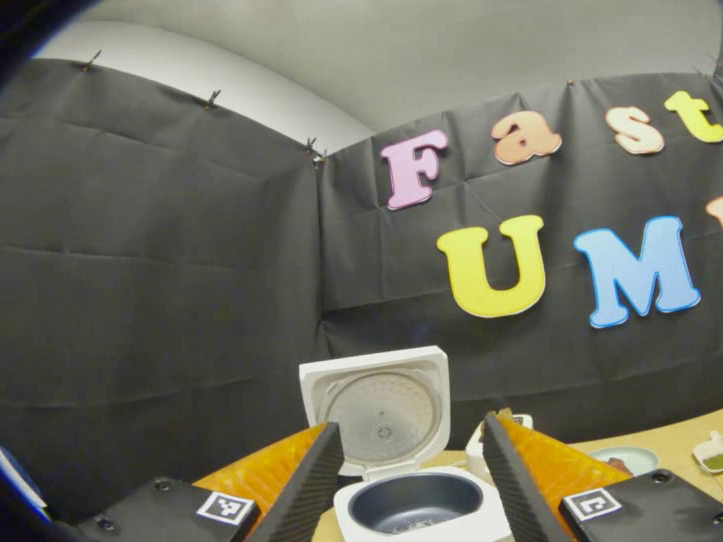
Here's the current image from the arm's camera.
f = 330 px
<question>Is the spot at (417,359) further away from the camera than the spot at (599,418)? Answer yes or no.</question>
<answer>No.</answer>
<question>What's the depth to the spot at (550,408)?</question>
<answer>Approximately 29.4 inches.</answer>
<question>Which is nearer to the camera, would you say: the spot at (308,485) or the spot at (601,211)?</question>
<answer>The spot at (308,485), it seems.</answer>
